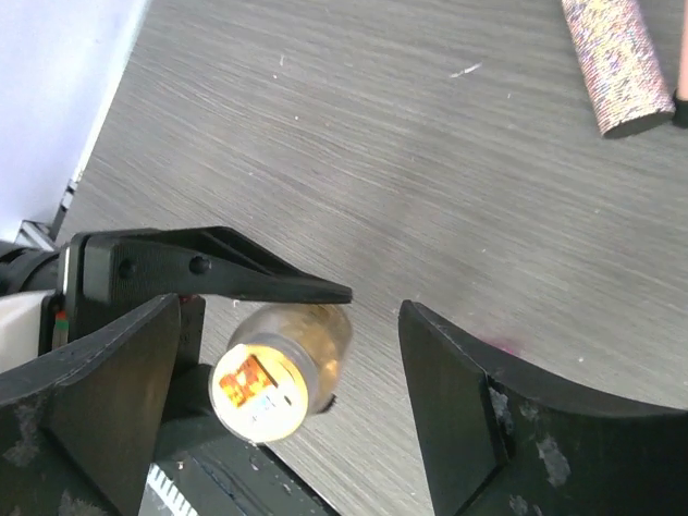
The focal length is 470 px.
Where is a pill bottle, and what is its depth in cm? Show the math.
Location: (273, 380)
Opposite edges: (225, 353), (336, 386)
Size in the image = √((336 - 225)² + (386 - 353)²) = 116 px
Actual size ≈ 4.5 cm
Depth = focal length × actual size / size in the image = 470 × 4.5 / 116 = 18.2 cm
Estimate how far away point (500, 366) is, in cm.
9.0
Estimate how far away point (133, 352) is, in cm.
11.0
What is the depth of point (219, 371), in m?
0.178
